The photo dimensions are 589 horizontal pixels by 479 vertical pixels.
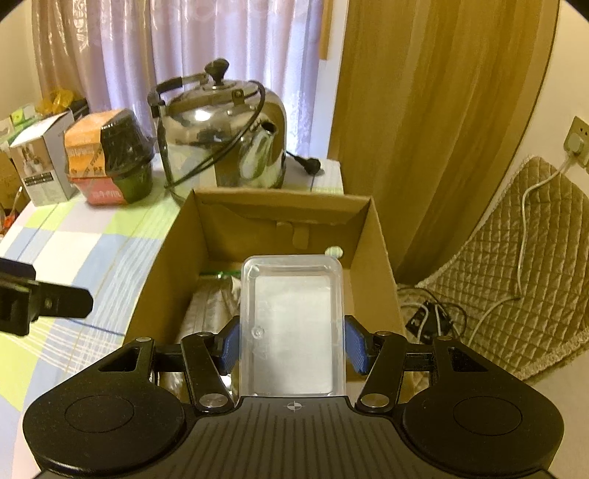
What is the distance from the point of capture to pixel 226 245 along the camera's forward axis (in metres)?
0.366

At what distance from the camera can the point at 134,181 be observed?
434 mm

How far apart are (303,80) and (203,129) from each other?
3.532 feet

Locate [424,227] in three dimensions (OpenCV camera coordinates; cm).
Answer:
(38.5, -8.5, 74.7)

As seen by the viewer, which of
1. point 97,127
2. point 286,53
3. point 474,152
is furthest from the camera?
point 286,53

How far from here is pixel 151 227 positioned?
0.436 m

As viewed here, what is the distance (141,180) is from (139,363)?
0.484 metres

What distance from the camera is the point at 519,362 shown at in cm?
38.4

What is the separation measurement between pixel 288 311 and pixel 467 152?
2.173 feet

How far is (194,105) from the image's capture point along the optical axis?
307mm

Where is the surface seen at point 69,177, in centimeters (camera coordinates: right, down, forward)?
(-43.6, -15.2, 38.3)

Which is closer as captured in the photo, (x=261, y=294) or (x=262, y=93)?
(x=261, y=294)

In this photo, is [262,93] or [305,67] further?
[305,67]

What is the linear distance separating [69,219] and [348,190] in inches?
26.08

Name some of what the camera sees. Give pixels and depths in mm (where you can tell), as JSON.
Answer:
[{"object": "open brown cardboard box", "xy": [379, 265], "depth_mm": 263}, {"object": "clear rectangular plastic tub", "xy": [293, 328]}]

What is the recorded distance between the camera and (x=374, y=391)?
0.061m

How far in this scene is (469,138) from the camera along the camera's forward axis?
521mm

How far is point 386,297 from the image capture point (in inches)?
9.31
